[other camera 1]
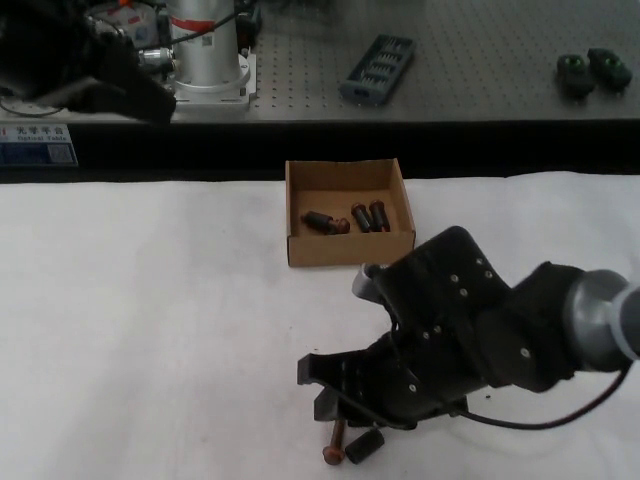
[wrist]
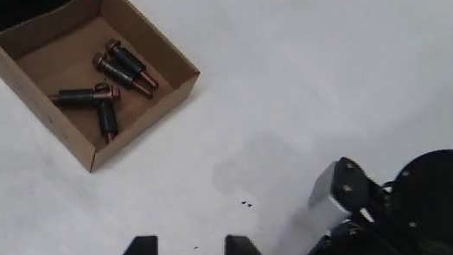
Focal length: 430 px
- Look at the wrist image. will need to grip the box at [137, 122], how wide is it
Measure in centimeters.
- Approximately 15.6 cm.
